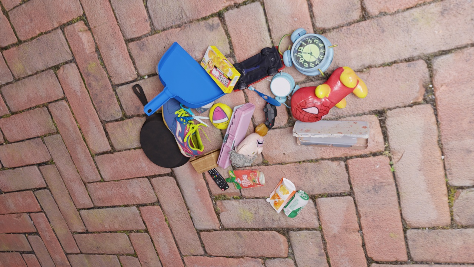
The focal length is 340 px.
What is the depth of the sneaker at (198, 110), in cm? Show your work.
Edges: (155, 70), (212, 105)
True size parallel to the image plane ≈ 23.0 cm
Apparent size = √((212 − 155)² + (105 − 70)²) = 67 px
Distance from the camera = focal length × true size / apparent size = 340 × 23.0 / 67 = 116.7 cm
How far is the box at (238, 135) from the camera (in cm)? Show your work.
Edges: (246, 103), (223, 168)
True size parallel to the image plane ≈ 23.3 cm
Apparent size = √((246 − 223)² + (168 − 103)²) = 69 px
Distance from the camera = focal length × true size / apparent size = 340 × 23.3 / 69 = 114.8 cm
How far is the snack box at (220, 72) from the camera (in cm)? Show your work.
Edges: (205, 52), (234, 86)
True size parallel to the image plane ≈ 14.1 cm
Apparent size = √((234 − 205)² + (86 − 52)²) = 45 px
Distance from the camera = focal length × true size / apparent size = 340 × 14.1 / 45 = 106.5 cm
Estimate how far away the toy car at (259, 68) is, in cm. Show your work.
Edges: (233, 89), (284, 64)
True size parallel to the image plane ≈ 17.4 cm
Apparent size = √((284 − 233)² + (89 − 64)²) = 57 px
Distance from the camera = focal length × true size / apparent size = 340 × 17.4 / 57 = 103.8 cm
